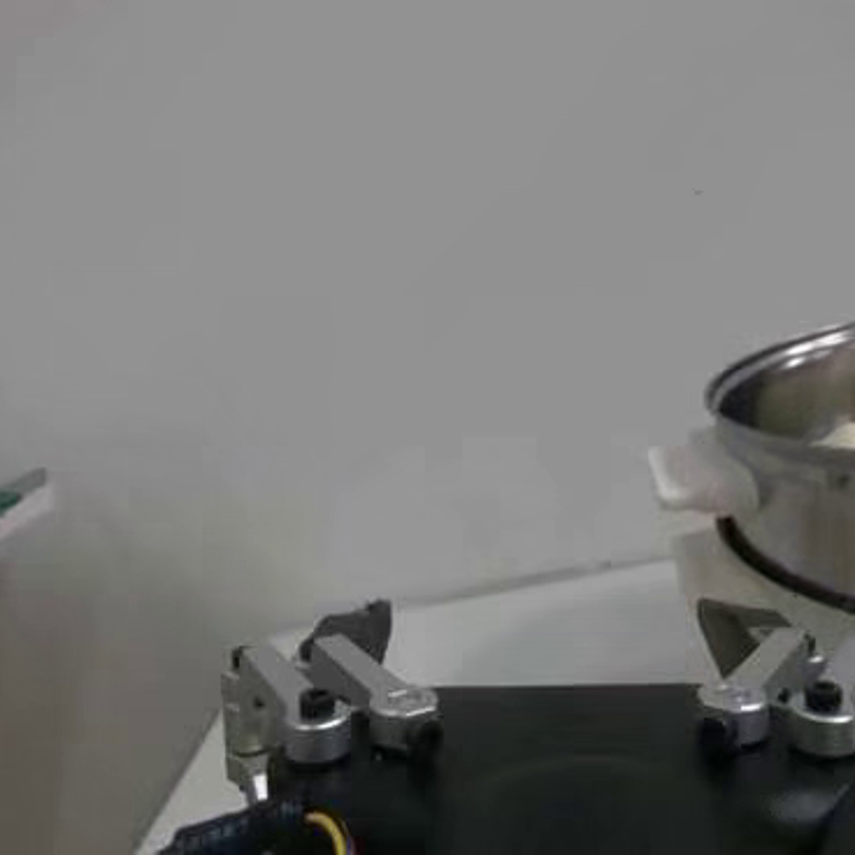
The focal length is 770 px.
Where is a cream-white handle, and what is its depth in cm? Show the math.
Location: (702, 484)
Endpoints: (656, 485), (740, 466)
Apparent span = √((740 - 656)² + (485 - 466)²) = 86 px
Actual span ≈ 4.1 cm
Distance = focal length × actual span / apparent span = 770 × 4.1 / 86 = 36.7 cm
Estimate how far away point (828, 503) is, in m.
0.317
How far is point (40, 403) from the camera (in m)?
0.716
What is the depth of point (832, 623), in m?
0.329
